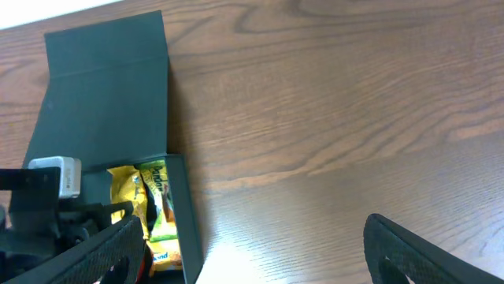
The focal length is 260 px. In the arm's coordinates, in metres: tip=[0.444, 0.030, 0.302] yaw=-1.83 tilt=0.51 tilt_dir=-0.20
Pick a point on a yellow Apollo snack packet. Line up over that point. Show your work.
Yellow Apollo snack packet: pixel (127, 188)
Where the gripper would land: (256, 179)
Error right in the image ≈ -0.187 m
Error up in the image ≈ -0.013 m
Image right, in the arm's axes = (cos(yaw), sin(yaw)) = (cos(-1.83), sin(-1.83)) = (-0.256, -0.967)
Image up, in the arm's axes = (-sin(yaw), cos(yaw)) = (0.967, -0.256)
Move = error right * image right + error up * image up = -0.187 * (-0.256, -0.967) + (-0.013) * (0.967, -0.256) = (0.035, 0.184) m
Target = tip + move = (0.444, 0.030) + (0.035, 0.184) = (0.479, 0.214) m
Length of the move = sqrt(0.035^2 + 0.184^2) = 0.187 m
Lined up before moving (within 0.02 m)? 0.187 >= 0.02, so no
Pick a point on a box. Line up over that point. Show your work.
Box: pixel (102, 122)
Where the gripper would land: (256, 179)
Error right in the image ≈ -0.220 m
Error up in the image ≈ 0.080 m
Image right, in the arm's axes = (cos(yaw), sin(yaw)) = (cos(-1.83), sin(-1.83)) = (-0.256, -0.967)
Image up, in the arm's axes = (-sin(yaw), cos(yaw)) = (0.967, -0.256)
Move = error right * image right + error up * image up = -0.220 * (-0.256, -0.967) + 0.080 * (0.967, -0.256) = (0.134, 0.192) m
Target = tip + move = (0.444, 0.030) + (0.134, 0.192) = (0.578, 0.222) m
Length of the move = sqrt(0.134^2 + 0.192^2) = 0.234 m
Lined up before moving (within 0.02 m)? 0.234 >= 0.02, so no
